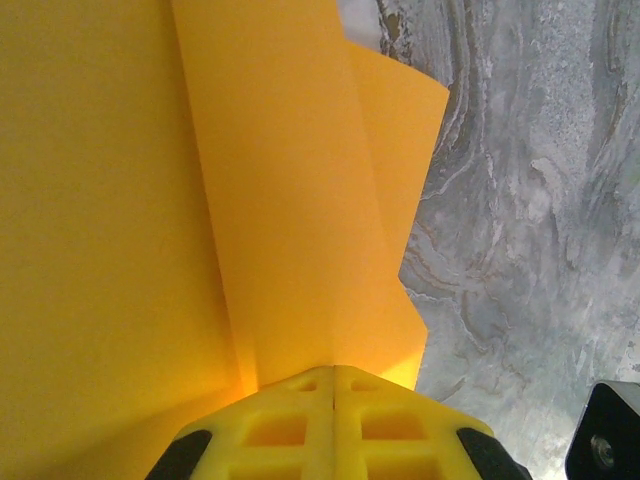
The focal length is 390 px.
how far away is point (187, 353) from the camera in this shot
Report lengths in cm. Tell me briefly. About 7.9 cm from the camera.
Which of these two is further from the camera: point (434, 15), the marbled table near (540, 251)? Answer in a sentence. The marbled table near (540, 251) is farther.
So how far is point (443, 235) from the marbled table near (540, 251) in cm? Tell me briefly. About 9.5 cm.
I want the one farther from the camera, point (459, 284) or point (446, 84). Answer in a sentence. The more distant is point (459, 284).
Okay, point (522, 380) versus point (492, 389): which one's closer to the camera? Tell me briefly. Going with point (492, 389).
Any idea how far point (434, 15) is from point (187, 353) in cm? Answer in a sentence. I get 9.9 cm.
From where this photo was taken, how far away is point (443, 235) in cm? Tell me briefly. Roughly 13.1 cm from the viewpoint.
